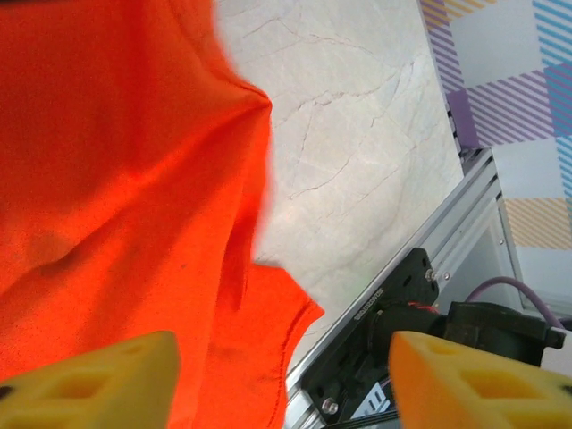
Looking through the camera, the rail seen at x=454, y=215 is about 444 millimetres away.
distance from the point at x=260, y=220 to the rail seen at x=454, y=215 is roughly 295 millimetres
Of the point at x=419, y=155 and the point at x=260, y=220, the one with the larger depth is the point at x=419, y=155.
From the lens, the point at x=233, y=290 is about 251 millimetres away.
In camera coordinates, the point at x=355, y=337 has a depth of 324 millimetres.
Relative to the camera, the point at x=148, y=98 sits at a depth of 211 millimetres.
